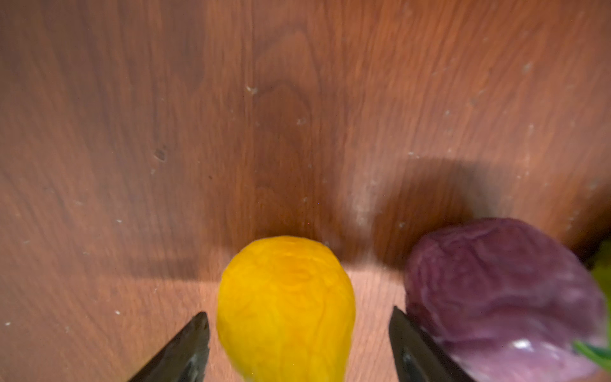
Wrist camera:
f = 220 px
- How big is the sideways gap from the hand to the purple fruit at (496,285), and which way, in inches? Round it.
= right by 3
